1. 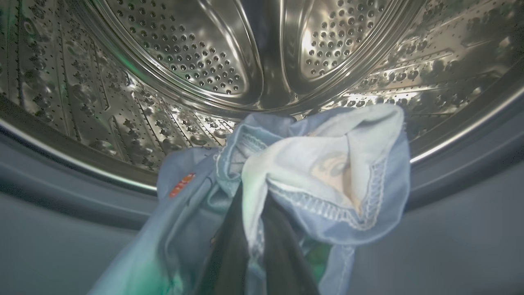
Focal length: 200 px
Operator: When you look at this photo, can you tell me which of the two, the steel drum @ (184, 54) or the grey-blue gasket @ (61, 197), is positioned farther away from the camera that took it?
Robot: The steel drum.
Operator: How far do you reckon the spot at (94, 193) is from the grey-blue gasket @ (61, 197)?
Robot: 16 millimetres.
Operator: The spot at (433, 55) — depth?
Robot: 244 millimetres.
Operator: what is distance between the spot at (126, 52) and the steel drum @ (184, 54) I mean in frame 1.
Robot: 94 millimetres.
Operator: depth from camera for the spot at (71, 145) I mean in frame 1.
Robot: 134 millimetres.
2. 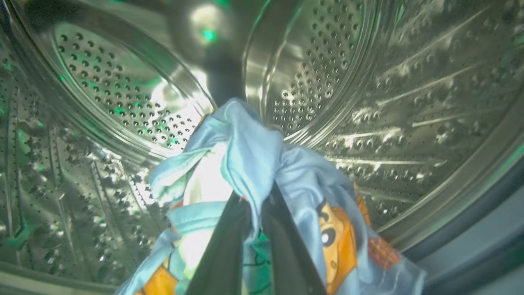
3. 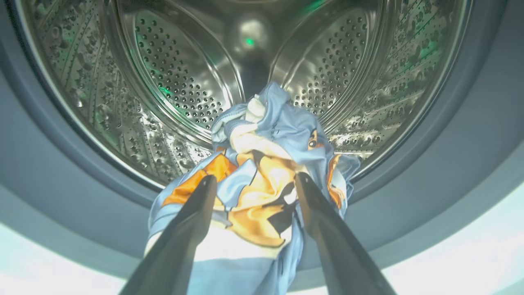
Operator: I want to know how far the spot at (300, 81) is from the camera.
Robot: 430 millimetres.
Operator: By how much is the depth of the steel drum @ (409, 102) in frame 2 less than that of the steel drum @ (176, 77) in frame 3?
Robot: 174 millimetres.
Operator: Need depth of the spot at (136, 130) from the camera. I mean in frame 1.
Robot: 283 millimetres.
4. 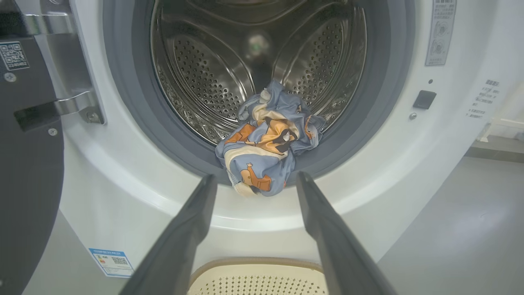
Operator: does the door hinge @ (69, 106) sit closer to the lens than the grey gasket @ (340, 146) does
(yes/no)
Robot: Yes.
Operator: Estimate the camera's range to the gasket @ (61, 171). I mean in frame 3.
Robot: 130 millimetres.
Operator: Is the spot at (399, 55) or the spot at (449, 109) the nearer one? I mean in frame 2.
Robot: The spot at (449, 109).
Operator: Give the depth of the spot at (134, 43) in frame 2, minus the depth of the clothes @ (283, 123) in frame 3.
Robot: 85 millimetres.
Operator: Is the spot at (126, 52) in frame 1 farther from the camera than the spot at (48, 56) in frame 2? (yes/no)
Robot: Yes.
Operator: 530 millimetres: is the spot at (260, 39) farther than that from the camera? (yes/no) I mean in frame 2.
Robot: No.
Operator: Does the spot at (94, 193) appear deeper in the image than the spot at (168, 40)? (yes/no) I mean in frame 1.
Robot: No.
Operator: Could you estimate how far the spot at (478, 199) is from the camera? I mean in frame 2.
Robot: 88 millimetres.
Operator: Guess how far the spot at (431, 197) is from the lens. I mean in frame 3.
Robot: 129 millimetres.
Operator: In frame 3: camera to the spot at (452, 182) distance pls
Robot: 121 millimetres.
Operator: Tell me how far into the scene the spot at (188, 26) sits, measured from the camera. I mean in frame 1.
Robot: 317 millimetres.
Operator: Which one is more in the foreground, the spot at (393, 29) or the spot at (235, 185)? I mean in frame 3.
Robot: The spot at (235, 185).
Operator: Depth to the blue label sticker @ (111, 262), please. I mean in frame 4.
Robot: 381 millimetres.
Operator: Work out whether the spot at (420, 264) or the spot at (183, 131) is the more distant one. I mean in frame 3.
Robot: The spot at (183, 131).
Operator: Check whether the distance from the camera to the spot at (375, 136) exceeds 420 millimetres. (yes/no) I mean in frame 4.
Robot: No.
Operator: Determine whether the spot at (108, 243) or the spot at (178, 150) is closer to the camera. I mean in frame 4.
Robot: The spot at (178, 150).
